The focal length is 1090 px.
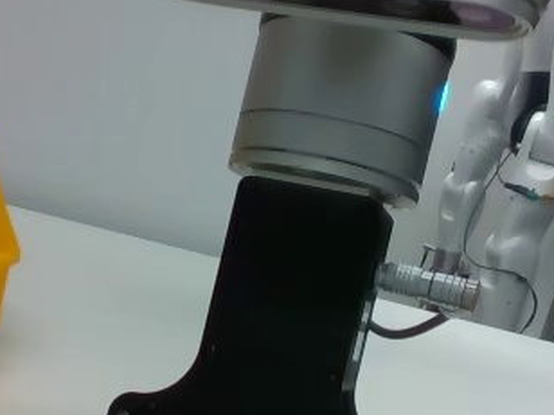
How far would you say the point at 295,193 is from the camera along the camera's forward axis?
0.276 m

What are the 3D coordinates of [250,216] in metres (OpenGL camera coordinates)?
(-0.007, -0.002, -0.280)

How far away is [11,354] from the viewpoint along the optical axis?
0.554 meters

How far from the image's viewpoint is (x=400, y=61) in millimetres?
264

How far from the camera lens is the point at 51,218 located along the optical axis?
0.850 metres

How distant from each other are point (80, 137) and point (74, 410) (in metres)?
0.389

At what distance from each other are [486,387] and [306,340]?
0.433 meters

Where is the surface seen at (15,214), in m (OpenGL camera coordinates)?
(-0.201, -0.005, -0.830)

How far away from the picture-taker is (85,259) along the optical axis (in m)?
0.759

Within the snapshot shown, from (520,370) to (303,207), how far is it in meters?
0.498

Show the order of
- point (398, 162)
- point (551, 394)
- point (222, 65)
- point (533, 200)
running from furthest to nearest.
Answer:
point (533, 200)
point (222, 65)
point (551, 394)
point (398, 162)

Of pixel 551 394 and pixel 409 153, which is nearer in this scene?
pixel 409 153

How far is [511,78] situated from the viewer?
223.5cm

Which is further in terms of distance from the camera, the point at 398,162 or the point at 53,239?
the point at 53,239

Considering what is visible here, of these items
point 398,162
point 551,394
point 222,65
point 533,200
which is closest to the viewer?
point 398,162

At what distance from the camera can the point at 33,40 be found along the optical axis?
84.9cm

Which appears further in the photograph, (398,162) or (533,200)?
(533,200)

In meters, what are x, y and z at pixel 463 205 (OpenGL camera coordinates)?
(0.401, 0.002, -2.441)

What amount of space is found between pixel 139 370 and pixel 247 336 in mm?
304

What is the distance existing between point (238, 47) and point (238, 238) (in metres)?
0.568

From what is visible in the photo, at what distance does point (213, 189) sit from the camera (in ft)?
2.797

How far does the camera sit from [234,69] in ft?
2.744

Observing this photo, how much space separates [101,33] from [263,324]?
23.62 inches
